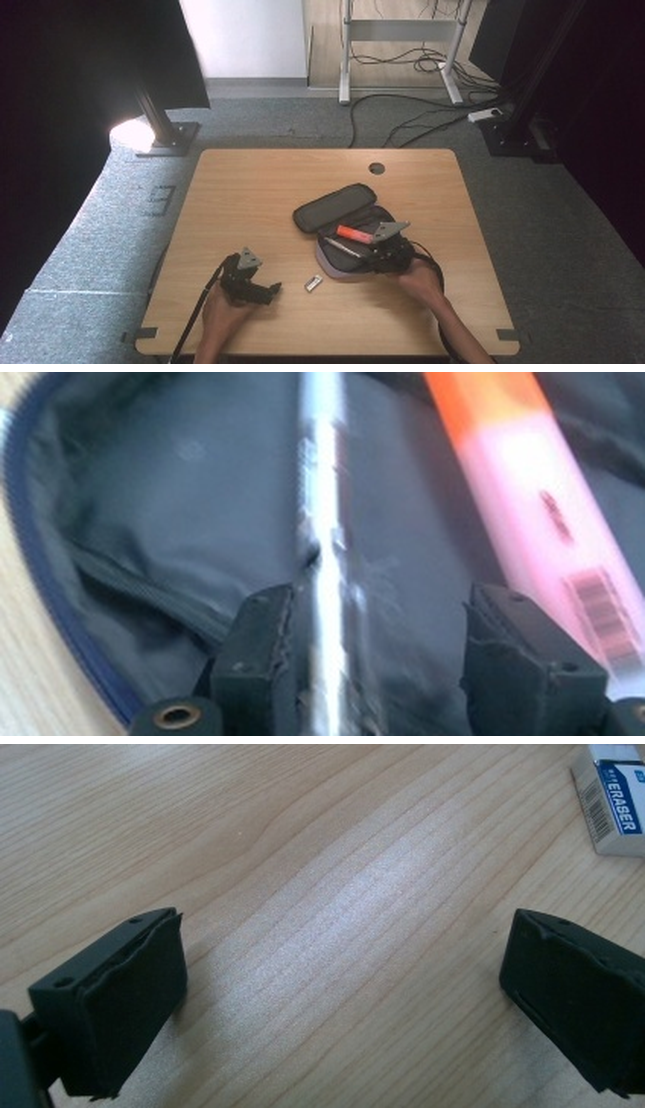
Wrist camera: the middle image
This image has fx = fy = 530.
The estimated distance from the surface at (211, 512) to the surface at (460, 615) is 2.6in.
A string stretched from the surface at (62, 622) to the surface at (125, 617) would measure 0.9in.
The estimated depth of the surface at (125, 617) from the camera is 4.7in.
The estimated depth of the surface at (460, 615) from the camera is 5.0in.
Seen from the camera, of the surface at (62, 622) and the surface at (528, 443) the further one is the surface at (528, 443).
